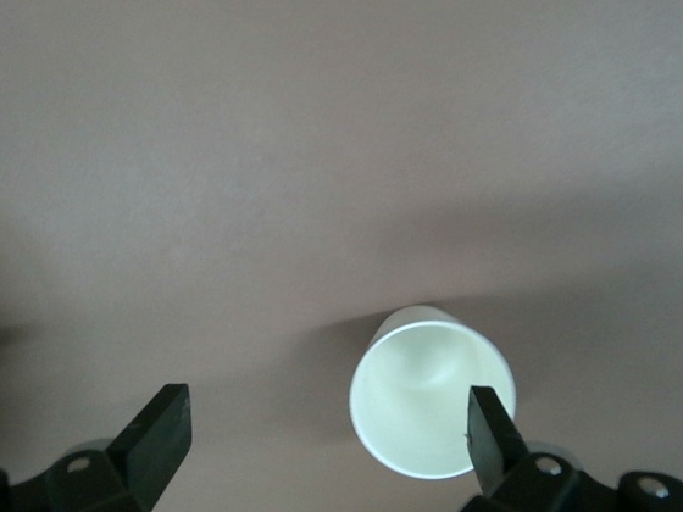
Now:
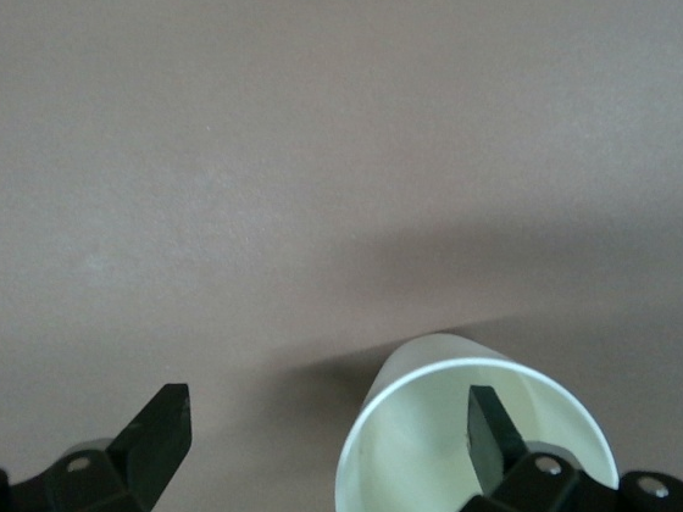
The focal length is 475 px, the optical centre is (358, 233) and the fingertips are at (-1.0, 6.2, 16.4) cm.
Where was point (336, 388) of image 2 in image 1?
[344, 343]
